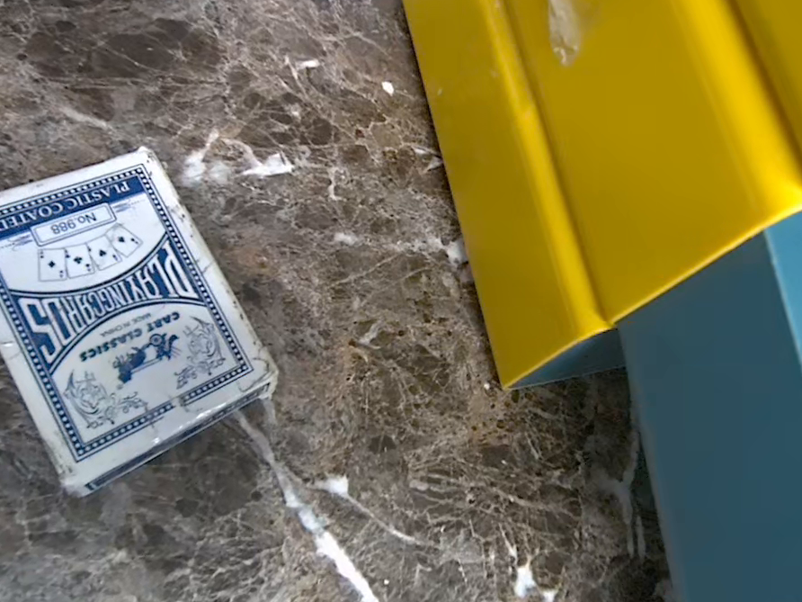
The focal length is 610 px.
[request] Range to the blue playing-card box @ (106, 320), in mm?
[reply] ~191 mm
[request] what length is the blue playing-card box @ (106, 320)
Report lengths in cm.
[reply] ~9.2 cm
